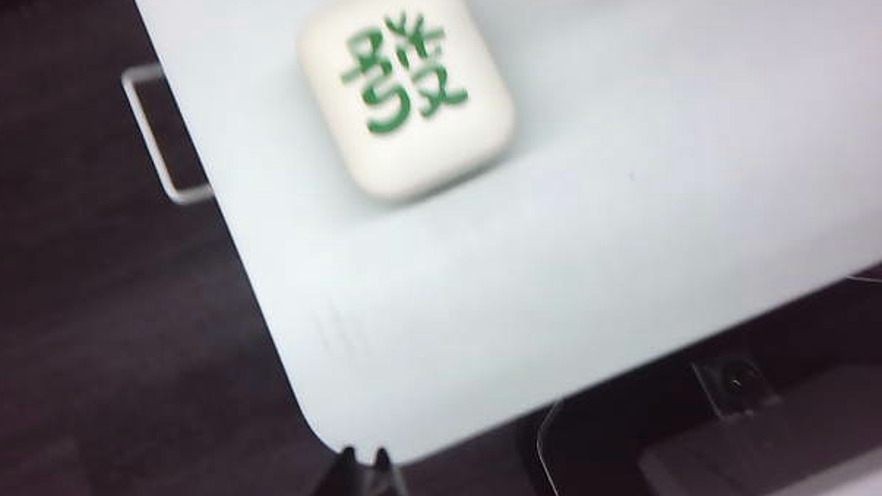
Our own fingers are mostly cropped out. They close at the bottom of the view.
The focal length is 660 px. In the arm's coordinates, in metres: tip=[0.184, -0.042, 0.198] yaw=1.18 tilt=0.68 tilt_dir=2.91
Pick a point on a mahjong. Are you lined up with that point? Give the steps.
Mahjong: pixel (407, 79)
Going straight down, the gripper lands at: (464, 360)
Gap right in the image ≈ -0.025 m
Gap up in the image ≈ 0.128 m
Image right, in the arm's axes = (cos(yaw), sin(yaw)) = (cos(1.18), sin(1.18)) = (0.381, 0.925)
Image up, in the arm's axes = (-sin(yaw), cos(yaw)) = (-0.925, 0.381)
Move = gap right × image right + gap up × image up = -0.025 × (0.381, 0.925) + 0.128 × (-0.925, 0.381) = (-0.128, 0.026) m
Goal = tip + move = (0.184, -0.042) + (-0.128, 0.026) = (0.056, -0.016) m
Distance to move = √((-0.128)² + 0.026²) = 0.131 m
Lined up (within 0.02 m)? 0.131 ≥ 0.02, so no
